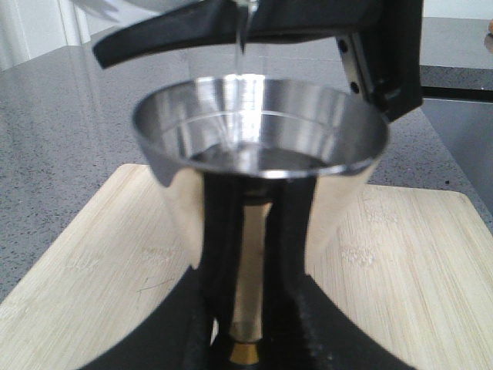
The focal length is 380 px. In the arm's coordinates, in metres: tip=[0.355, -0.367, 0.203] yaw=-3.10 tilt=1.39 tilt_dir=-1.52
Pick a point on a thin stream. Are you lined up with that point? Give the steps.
Thin stream: pixel (243, 46)
Going straight down, the gripper lands at: (245, 277)
Gap right in the picture ~ 0.001 m
Gap up in the picture ~ 0.023 m
Picture right, in the arm's axes = (cos(yaw), sin(yaw)) = (cos(-3.10), sin(-3.10)) = (-0.999, -0.042)
Picture up, in the arm's axes = (-sin(yaw), cos(yaw)) = (0.042, -0.999)
Move = gap right * picture right + gap up * picture up = 0.001 * (-0.999, -0.042) + 0.023 * (0.042, -0.999) = (0.000, -0.023) m
New position = tip + move = (0.355, -0.367) + (0.000, -0.023) = (0.355, -0.390) m
Length of the move = sqrt(0.000**2 + (-0.023)**2) = 0.023 m
Lined up (within 0.02 m)? 0.023 >= 0.02, so no
